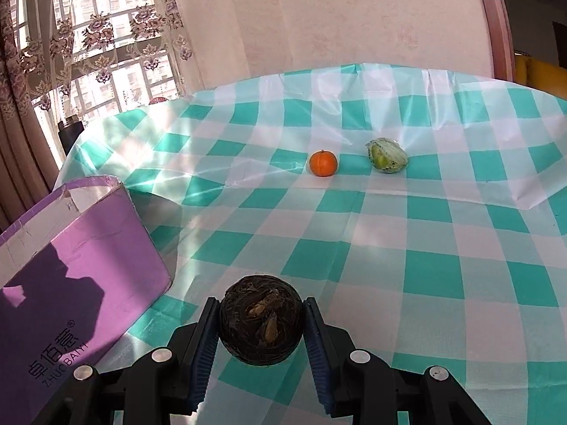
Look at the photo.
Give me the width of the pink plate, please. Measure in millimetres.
I don't see any pink plate in this image.
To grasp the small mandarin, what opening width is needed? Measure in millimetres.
48 mm
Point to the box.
<43, 300>
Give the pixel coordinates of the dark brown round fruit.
<260, 326>
